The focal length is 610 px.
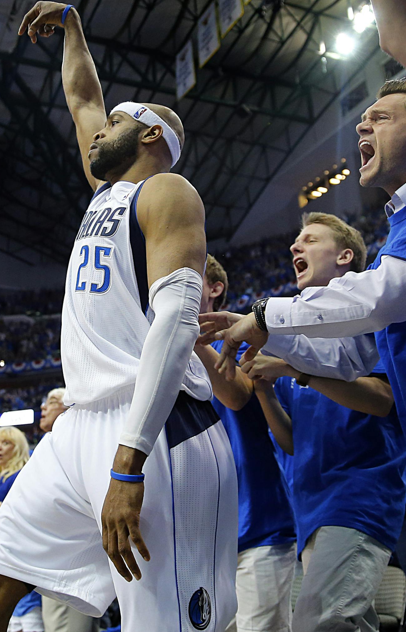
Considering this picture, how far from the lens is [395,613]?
2.76 m

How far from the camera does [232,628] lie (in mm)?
2710

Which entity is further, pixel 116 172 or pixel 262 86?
pixel 262 86

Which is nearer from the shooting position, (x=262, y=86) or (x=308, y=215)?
(x=308, y=215)

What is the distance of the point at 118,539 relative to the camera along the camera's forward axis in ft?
4.60

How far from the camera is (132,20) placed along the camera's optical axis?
12877 mm

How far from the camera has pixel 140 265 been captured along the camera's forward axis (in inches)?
70.1

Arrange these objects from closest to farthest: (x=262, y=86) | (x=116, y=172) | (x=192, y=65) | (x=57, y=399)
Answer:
1. (x=116, y=172)
2. (x=57, y=399)
3. (x=192, y=65)
4. (x=262, y=86)

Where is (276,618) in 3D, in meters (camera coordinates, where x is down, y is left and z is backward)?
(1.25, -0.31, -2.55)

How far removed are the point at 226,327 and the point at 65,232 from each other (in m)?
20.5

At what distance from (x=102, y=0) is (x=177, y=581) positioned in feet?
41.7

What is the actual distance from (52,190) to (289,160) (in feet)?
24.3

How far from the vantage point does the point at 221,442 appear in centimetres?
175

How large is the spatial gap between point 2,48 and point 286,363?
42.1 feet

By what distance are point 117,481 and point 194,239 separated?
674 mm

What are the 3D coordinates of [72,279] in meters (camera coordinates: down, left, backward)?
(-0.11, 0.39, -1.86)

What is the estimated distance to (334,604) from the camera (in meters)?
1.97

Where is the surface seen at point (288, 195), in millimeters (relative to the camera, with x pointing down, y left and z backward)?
(-3752, -2668, -19063)

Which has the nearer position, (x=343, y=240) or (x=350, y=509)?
(x=350, y=509)

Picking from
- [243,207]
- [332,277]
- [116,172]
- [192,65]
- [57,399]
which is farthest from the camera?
[243,207]

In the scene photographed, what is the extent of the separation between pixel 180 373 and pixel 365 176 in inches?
39.8

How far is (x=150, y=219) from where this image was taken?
1.75m

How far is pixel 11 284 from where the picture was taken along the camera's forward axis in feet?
74.6
